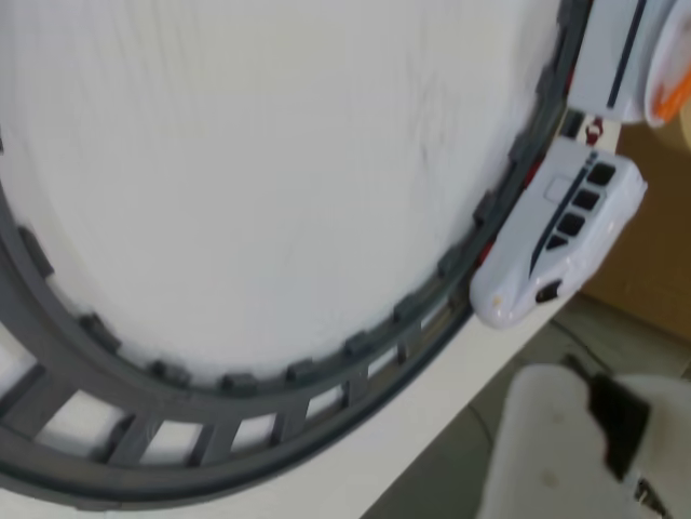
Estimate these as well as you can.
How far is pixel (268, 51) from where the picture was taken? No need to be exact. It's 8cm away.
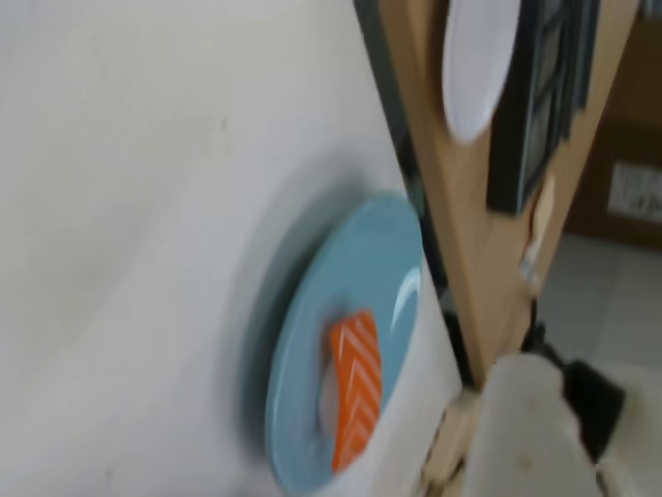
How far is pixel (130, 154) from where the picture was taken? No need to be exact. It's 10cm away.
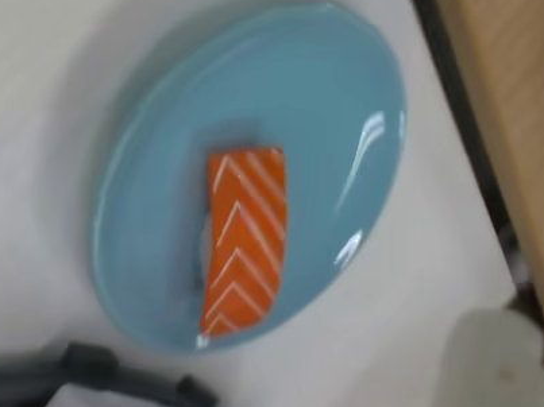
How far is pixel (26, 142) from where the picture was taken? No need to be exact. It's 11cm away.
